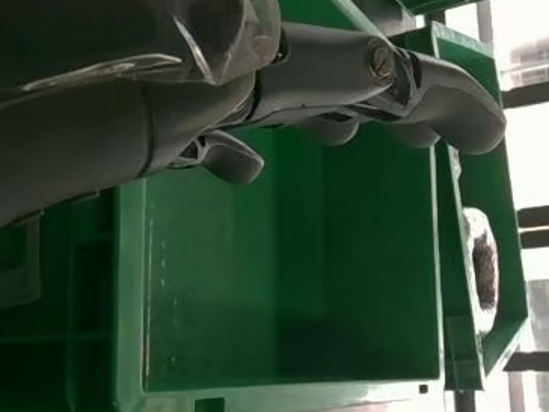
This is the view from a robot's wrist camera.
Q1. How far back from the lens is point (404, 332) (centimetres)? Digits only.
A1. 55.3

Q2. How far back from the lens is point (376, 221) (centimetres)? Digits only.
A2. 59.5

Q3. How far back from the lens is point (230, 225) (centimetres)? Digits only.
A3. 50.8

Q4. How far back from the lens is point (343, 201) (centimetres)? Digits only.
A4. 61.5

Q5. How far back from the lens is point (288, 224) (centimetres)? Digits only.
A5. 58.2

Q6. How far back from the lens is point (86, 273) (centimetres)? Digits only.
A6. 25.9

